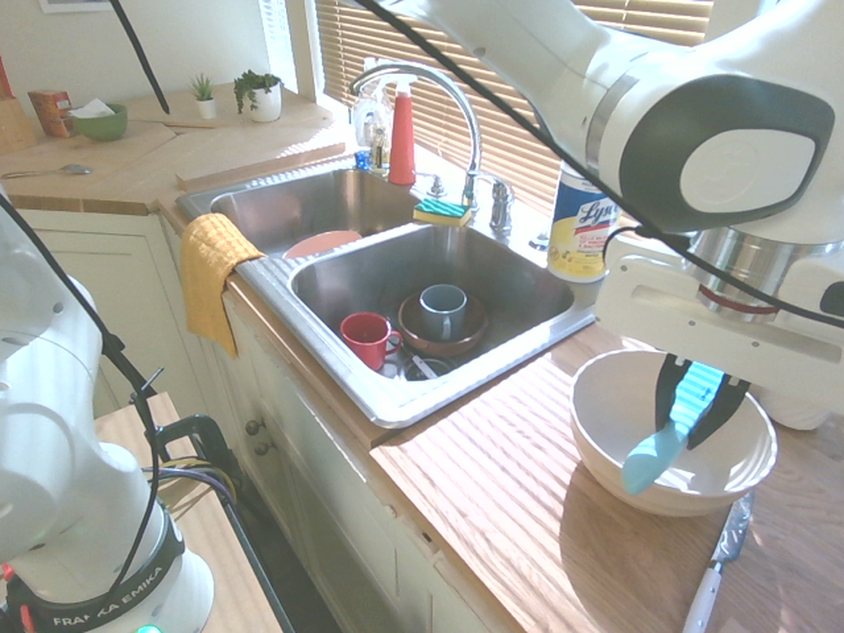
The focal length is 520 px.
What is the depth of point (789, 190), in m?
0.276
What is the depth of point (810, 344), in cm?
35.7
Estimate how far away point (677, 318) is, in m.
0.404
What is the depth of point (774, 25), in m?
0.267
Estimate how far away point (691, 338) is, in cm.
40.4
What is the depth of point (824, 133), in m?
0.262
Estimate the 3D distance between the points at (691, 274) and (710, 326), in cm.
4.3
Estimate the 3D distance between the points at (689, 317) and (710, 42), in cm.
19.6
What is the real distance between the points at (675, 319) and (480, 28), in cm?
25.7
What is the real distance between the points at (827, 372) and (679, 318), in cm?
9.8
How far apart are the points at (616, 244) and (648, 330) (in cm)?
7.5
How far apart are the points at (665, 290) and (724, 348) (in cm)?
6.1
